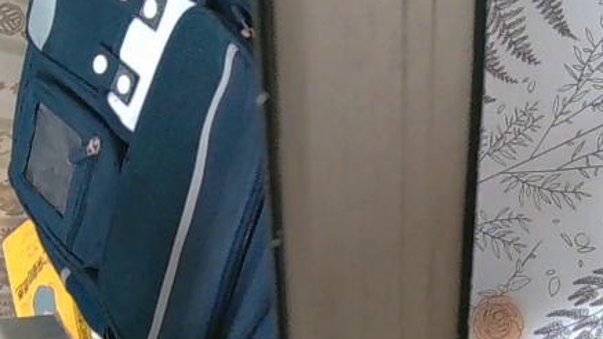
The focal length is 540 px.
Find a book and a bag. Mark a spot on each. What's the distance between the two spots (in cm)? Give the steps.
Book: at (370, 31), depth ≈ 4.4 cm
Bag: at (137, 159), depth ≈ 36.8 cm
Gap across the image ≈ 16.2 cm
Depth gap = 36.8 - 4.4 = 32.4 cm
Distance = sqrt(gap across the image^2 + depth gap^2) = sqrt(16.2^2 + 32.4^2) = 36.2 cm
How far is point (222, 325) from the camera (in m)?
0.311
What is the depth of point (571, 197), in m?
0.232
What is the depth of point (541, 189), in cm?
24.1
